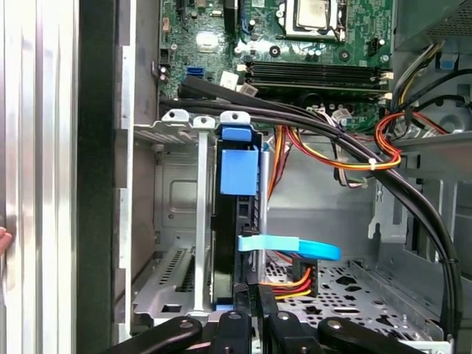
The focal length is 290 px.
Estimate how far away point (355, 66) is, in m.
0.303
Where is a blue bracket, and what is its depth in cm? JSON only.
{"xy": [313, 250], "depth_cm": 16.4}
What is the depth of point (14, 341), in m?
0.328
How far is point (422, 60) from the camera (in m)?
0.297
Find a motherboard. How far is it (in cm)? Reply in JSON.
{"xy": [313, 54], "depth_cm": 30.5}
